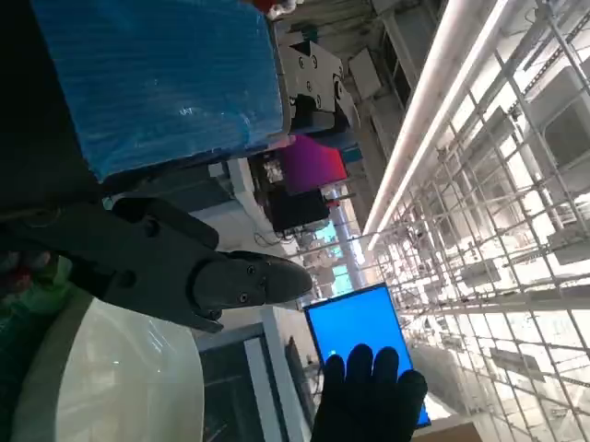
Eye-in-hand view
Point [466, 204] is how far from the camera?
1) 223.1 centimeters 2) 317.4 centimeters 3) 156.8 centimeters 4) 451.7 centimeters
4
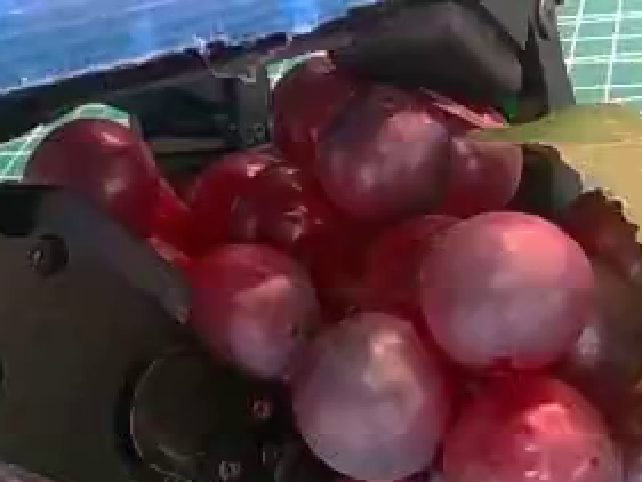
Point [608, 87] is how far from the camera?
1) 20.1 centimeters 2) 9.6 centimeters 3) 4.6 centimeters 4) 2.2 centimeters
1
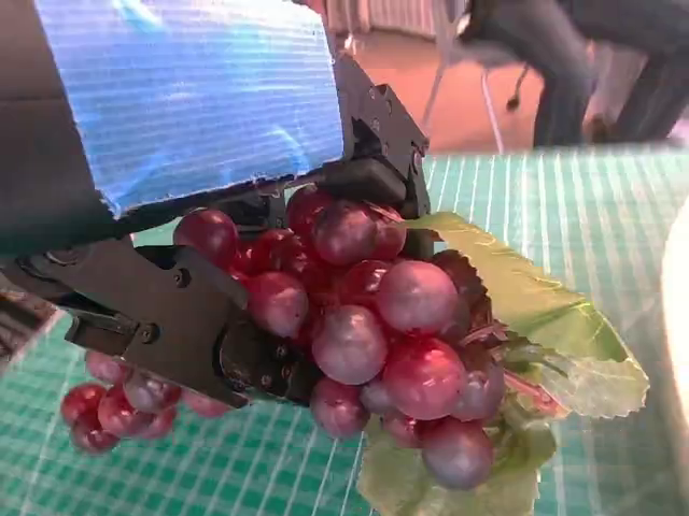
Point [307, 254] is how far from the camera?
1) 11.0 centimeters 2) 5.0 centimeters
1
